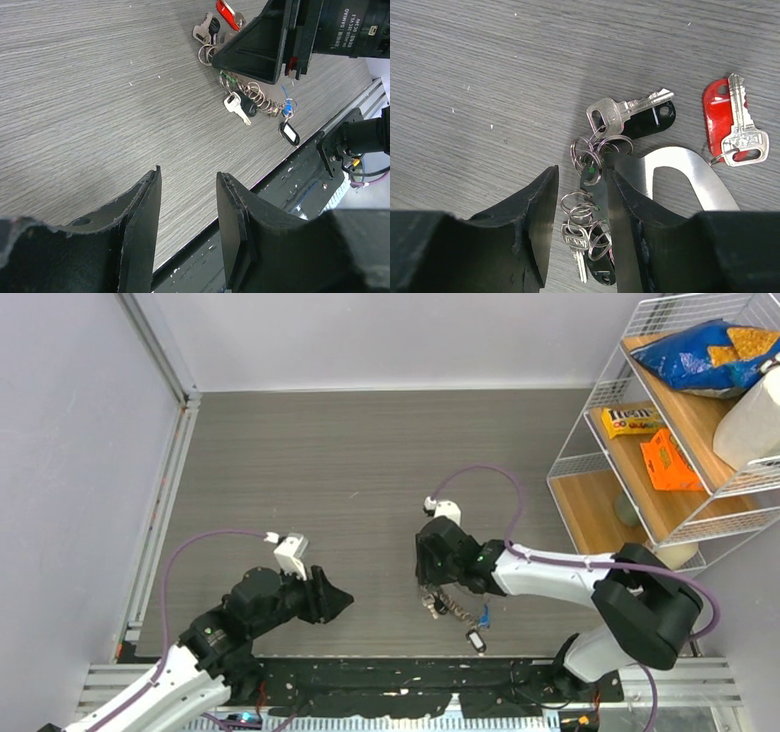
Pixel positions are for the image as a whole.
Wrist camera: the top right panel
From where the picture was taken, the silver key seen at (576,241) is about 18.0 centimeters away.
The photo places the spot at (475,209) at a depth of 19.9 centimeters.
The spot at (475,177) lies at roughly 19.2 centimeters from the camera.
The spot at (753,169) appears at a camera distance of 14.1 centimeters.
